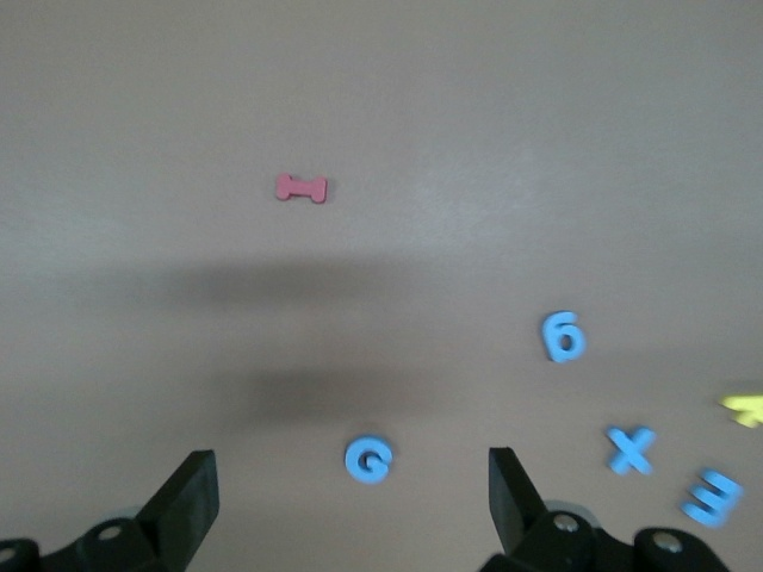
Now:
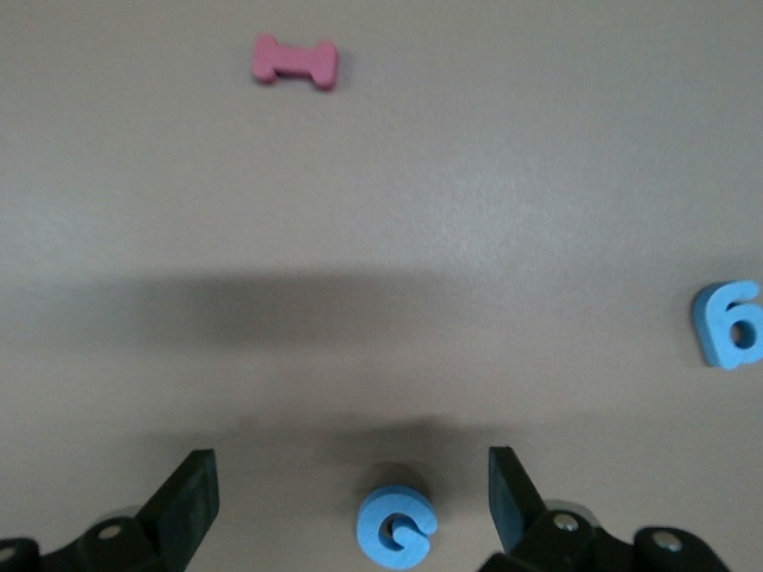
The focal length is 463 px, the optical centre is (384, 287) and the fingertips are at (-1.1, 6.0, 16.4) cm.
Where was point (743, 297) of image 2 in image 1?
[567, 321]
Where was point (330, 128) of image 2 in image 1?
[323, 225]
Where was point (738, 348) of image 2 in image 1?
[564, 350]
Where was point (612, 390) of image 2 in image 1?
[494, 373]
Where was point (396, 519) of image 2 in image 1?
[369, 454]
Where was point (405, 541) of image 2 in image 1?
[373, 467]
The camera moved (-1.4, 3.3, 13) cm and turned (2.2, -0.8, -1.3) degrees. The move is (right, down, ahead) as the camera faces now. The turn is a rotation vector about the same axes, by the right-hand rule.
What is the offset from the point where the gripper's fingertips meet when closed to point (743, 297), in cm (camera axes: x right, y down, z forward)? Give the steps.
Same point in image 1: (567, 321)
Lens distortion: small
With the camera's turn undone = (567, 321) rotated by (-2.2, 0.8, 1.3) degrees = (574, 343)
Shift in x = 574 - 743 = -169 px
Pixels from centre = 574 - 384 = 190 px
Depth = (focal length * move right - pixels from centre * move ahead) / shift = (463 * (-1.4) - 190 * 13) / (-169) = (-648.2 - 2470) / (-169) = -3118.2 / (-169) = 18.5 cm
Right of the camera ≈ 14.6 cm
Down from the camera ≈ 0.4 cm
From the fingertips = (right, down, depth) - fingertips = (14.6, 0.4, 18.5) - (-1.1, 6.0, 16.4) = (15.7, -5.6, 2.1) cm
Between the fingers? no
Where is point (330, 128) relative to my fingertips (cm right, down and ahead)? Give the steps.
Same point in image 1: (323, 225)
Lens distortion: small
With the camera's turn undone = (323, 225) rotated by (-2.2, 0.8, 1.3) degrees = (331, 242)
Shift in y = 242 - 128 = 114 px
Pixels from centre = 242 - 287 = -45 px
Depth = (focal length * move down - pixels from centre * move ahead) / shift = (463 * 3.3 - (-45) * 13) / 114 = (1527.9 - (-585)) / 114 = 2112.9 / 114 = 18.5 cm
Right of the camera = (x - centre x) * depth / focal length = (330 - 384) * 18.5 / 463 = -2.2 cm
Down from the camera = (y - centre y) * depth / focal length = (128 - 287) * 18.5 / 463 = -6.4 cm
From the fingertips = (right, down, depth) - fingertips = (-2.2, -6.4, 18.5) - (-1.1, 6.0, 16.4) = (-1.1, -12.4, 2.1) cm
Between the fingers? no
